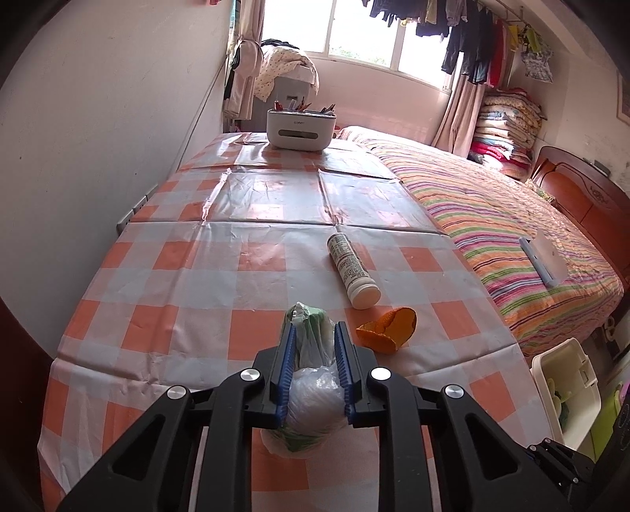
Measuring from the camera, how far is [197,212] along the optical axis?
0.349m

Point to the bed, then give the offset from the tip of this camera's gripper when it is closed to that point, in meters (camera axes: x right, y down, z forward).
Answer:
[512, 221], offset (0.597, -0.175, 0.410)

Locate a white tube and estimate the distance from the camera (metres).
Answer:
(352, 270), 0.253 metres

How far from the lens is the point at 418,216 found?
44.1 cm

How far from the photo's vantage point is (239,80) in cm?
114.0

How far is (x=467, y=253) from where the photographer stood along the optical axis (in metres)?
0.404

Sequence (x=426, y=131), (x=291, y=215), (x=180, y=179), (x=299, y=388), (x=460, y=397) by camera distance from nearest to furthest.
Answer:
1. (x=460, y=397)
2. (x=299, y=388)
3. (x=291, y=215)
4. (x=180, y=179)
5. (x=426, y=131)

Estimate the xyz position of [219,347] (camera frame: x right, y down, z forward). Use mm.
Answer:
(-84, 70, 193)

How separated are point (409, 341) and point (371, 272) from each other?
0.102 m

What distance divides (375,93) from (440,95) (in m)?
0.812

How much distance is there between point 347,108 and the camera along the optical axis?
2.142 meters

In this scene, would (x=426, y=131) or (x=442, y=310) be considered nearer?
(x=442, y=310)

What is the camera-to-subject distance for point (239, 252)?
29.1 centimetres

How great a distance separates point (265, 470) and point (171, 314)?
167 millimetres

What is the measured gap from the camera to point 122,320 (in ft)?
0.612

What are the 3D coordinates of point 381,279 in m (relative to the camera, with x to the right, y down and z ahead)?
(0.081, 0.014, 0.289)

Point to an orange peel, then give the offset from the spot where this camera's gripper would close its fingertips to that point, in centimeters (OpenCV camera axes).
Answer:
[388, 329], offset (6.5, 2.0, 7.2)

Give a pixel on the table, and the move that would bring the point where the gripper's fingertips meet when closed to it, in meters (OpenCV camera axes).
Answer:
[189,276], offset (-0.142, -0.025, 0.118)

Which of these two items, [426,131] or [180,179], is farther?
[426,131]

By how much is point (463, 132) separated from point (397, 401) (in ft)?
9.823

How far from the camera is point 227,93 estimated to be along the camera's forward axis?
1151 mm

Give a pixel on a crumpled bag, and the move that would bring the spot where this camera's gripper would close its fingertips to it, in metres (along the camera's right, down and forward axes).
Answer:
[311, 378], offset (-0.001, 0.013, -0.035)
